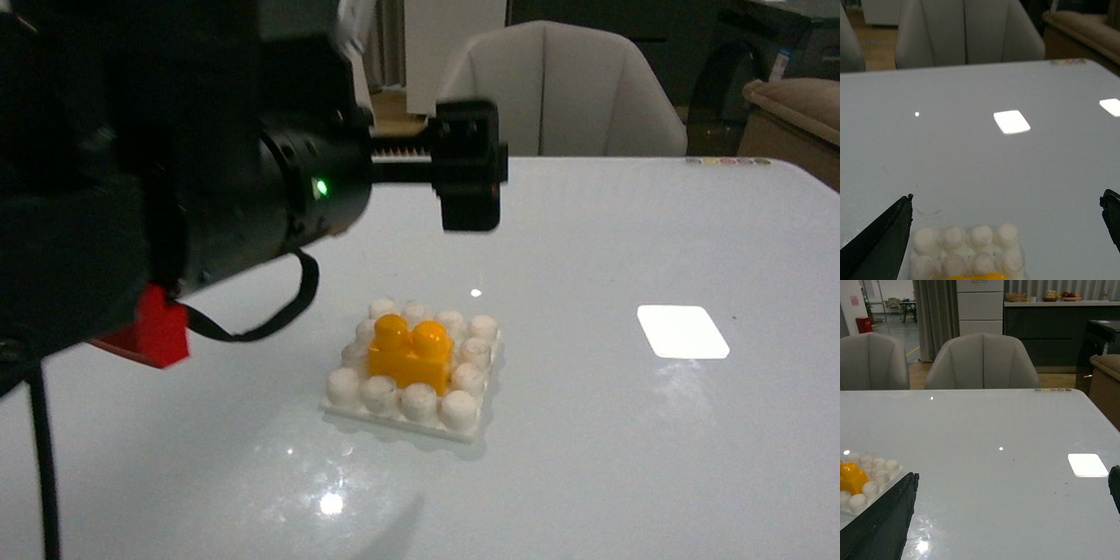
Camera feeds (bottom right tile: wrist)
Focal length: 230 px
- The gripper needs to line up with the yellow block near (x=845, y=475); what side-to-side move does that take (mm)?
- 252 millimetres left
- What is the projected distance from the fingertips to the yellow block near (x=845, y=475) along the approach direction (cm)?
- 22.6 centimetres
